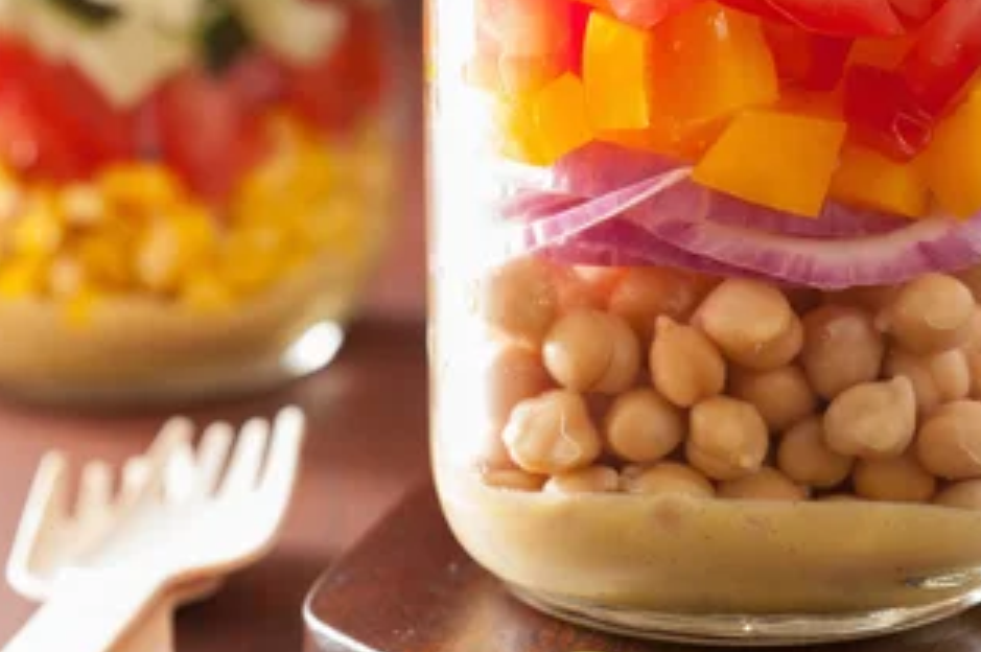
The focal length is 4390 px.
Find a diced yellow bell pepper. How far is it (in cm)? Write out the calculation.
Pixel: (775, 161)
Opposite edges: (697, 164), (841, 148)
Span in the image = √((841 - 697)² + (164 - 148)²) = 145 px
Actual span ≈ 1.8 cm
Distance from the camera = focal length × actual span / span in the image = 4390 × 1.8 / 145 = 54.5 cm
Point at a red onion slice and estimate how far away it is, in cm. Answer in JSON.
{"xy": [819, 255], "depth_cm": 55.0}
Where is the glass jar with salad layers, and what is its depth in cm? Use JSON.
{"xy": [750, 70], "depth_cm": 54.3}
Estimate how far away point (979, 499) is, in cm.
56.3
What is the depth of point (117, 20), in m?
0.697
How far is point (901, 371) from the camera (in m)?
0.555
